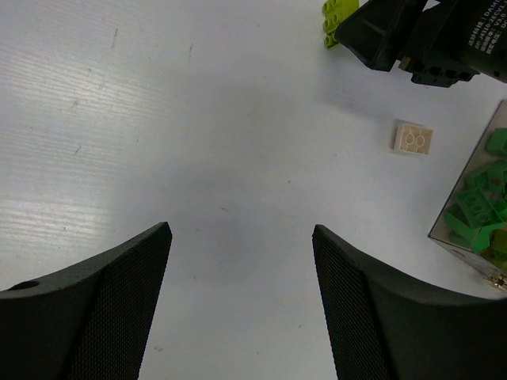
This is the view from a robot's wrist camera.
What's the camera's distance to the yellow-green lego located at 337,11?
29.8 cm
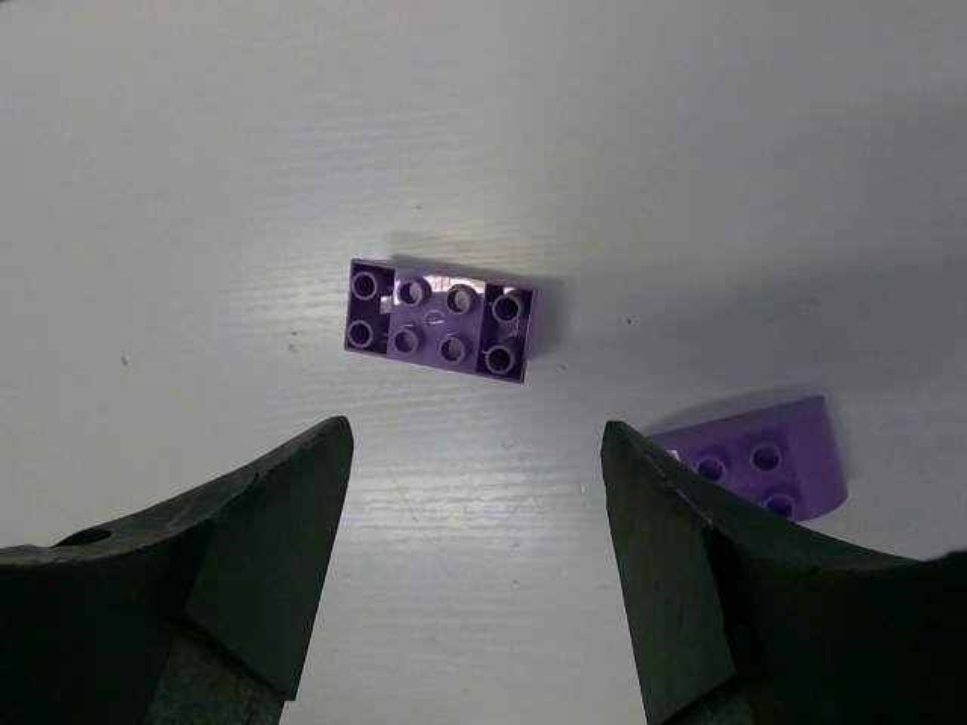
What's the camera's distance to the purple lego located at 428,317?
18.7 cm
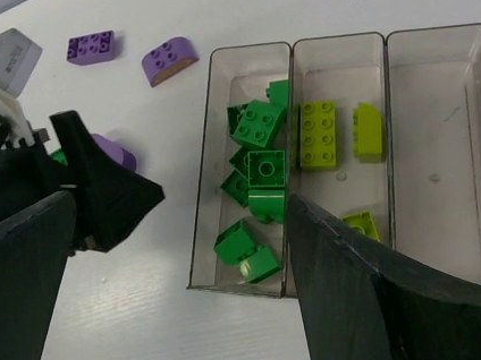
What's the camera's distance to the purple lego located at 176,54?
49.6 cm
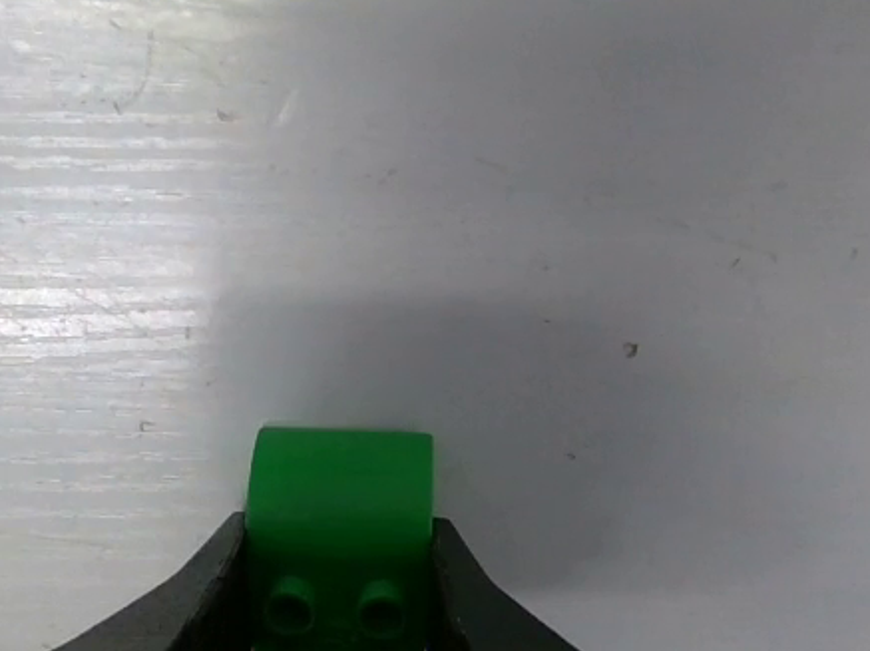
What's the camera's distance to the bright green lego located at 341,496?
12.7 cm
